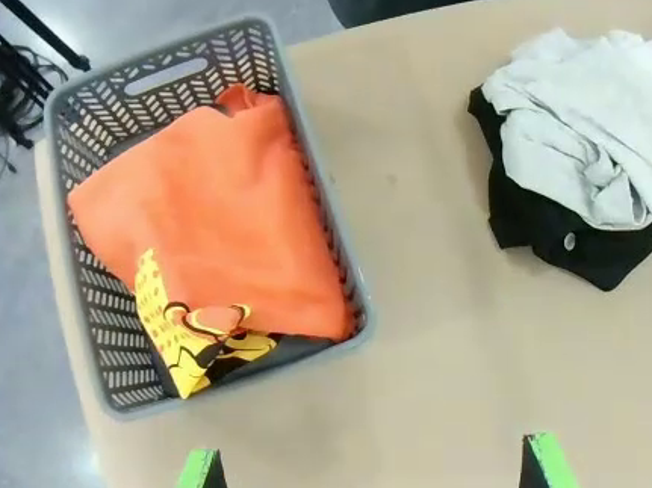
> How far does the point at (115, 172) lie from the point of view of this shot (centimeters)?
roughly 42.6 cm
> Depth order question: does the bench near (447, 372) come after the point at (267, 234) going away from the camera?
yep
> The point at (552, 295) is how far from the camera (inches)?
roughly 20.2 in
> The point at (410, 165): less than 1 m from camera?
yep
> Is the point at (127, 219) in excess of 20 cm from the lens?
yep
